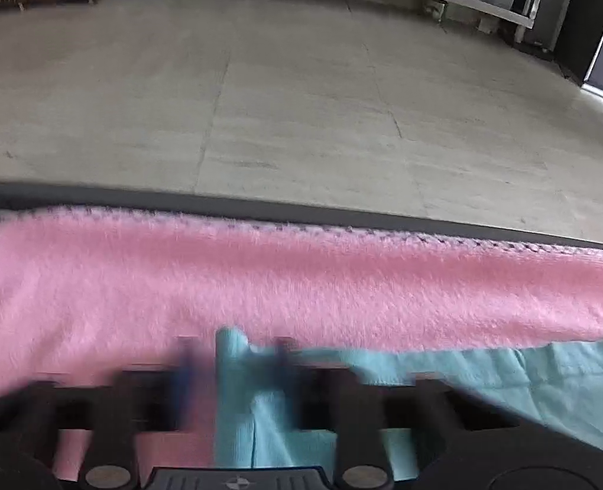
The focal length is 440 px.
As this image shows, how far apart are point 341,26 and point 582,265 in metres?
1.576

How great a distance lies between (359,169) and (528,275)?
731 millimetres

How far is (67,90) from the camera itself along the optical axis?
100.3 centimetres

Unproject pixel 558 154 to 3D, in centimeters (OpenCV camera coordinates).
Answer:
(81.3, -27.5, 118.5)

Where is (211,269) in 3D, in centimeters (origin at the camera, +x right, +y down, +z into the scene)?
(-3.9, 1.1, 19.2)

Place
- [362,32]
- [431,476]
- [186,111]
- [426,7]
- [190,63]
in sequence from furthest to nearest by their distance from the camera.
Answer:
[426,7] → [362,32] → [190,63] → [186,111] → [431,476]

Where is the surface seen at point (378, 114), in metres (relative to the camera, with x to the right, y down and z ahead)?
(0.205, -0.335, 1.102)

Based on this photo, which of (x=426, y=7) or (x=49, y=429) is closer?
(x=49, y=429)

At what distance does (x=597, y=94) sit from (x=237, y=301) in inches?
89.86

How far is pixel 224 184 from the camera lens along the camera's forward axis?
82.7cm

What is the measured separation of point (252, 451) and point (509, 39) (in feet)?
7.444

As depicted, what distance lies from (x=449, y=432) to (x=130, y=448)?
57mm

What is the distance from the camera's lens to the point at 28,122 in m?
0.889

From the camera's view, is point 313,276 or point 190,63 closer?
point 313,276

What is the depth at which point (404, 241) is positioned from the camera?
0.210 metres

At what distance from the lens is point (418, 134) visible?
3.520ft

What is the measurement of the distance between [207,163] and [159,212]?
688 millimetres

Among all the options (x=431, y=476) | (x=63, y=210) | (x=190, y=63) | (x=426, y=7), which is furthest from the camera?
(x=426, y=7)

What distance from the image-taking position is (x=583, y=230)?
0.946 meters

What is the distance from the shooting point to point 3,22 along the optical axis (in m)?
1.344

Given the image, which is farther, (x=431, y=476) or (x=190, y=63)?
(x=190, y=63)

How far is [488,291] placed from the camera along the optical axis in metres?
0.210

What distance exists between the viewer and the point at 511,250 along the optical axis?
219 millimetres
